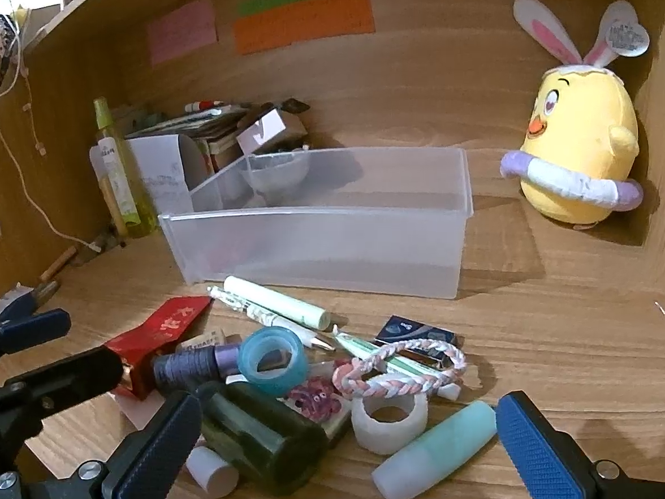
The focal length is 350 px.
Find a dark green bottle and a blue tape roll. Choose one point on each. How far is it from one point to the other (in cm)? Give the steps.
Dark green bottle: at (274, 446), depth ≈ 13.6 cm
Blue tape roll: at (277, 382), depth ≈ 18.2 cm
Difference across the image ≈ 1.9 cm
Depth difference = 18.2 - 13.6 = 4.6 cm
Total distance = √(difference across the image² + depth difference²) = √(1.9² + 4.6²) = 5.0 cm
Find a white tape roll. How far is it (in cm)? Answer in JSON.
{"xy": [384, 439], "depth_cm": 15.8}
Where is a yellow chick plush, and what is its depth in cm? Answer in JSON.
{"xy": [573, 163], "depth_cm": 25.3}
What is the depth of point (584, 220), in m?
0.290
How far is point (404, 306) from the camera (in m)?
0.260
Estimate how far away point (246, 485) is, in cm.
16.1
